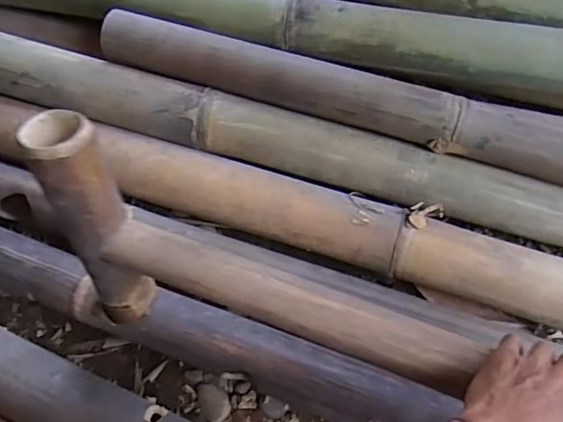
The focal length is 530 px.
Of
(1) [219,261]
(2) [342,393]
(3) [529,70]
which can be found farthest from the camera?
(3) [529,70]

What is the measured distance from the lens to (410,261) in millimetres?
593

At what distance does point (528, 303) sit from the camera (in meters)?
0.565

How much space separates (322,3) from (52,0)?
0.372 meters

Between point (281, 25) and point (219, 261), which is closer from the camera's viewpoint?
point (219, 261)

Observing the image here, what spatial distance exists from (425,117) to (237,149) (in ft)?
0.755

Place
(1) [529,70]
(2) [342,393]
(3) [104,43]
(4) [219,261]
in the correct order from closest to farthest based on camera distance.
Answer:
(4) [219,261]
(2) [342,393]
(1) [529,70]
(3) [104,43]

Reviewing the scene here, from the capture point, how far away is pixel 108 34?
2.207 ft

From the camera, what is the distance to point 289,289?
45.8cm

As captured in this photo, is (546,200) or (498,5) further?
(498,5)

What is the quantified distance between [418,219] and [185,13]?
40.2cm

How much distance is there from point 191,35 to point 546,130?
0.428m

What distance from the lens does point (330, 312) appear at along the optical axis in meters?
0.445

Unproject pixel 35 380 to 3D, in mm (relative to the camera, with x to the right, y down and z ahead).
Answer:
(-251, 174, 564)

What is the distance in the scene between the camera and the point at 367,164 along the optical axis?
24.49 inches

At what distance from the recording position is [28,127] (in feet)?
1.398

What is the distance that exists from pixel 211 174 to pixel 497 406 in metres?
0.405

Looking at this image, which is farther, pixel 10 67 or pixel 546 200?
pixel 10 67

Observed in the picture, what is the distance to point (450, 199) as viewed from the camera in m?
0.621

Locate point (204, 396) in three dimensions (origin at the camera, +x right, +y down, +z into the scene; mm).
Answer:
(-87, 214, 623)

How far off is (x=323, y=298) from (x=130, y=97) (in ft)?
1.242

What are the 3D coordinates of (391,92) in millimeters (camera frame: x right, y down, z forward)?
(131, -140, 606)

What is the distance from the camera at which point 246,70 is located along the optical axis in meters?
0.635
